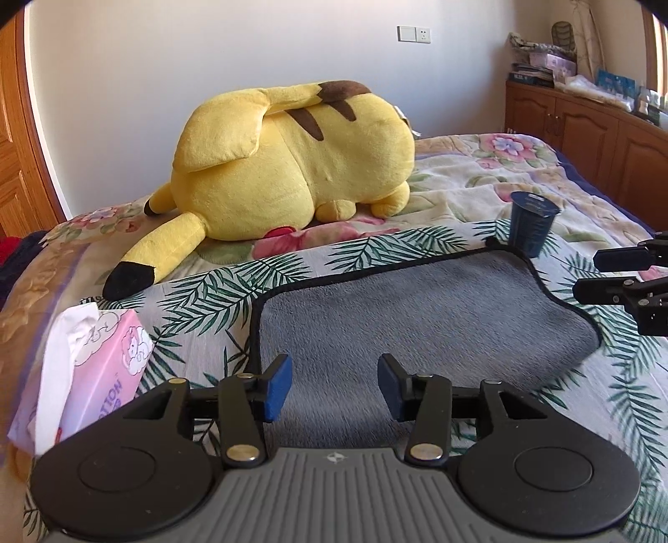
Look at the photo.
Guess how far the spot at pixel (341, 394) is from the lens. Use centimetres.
20.3 centimetres
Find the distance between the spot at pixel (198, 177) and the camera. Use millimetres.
364 millimetres
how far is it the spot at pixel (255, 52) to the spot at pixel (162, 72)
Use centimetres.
42.8 centimetres
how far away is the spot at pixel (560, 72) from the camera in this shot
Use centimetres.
94.0 centimetres
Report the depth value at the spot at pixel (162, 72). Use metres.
0.962 metres
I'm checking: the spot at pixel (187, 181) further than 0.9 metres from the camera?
no
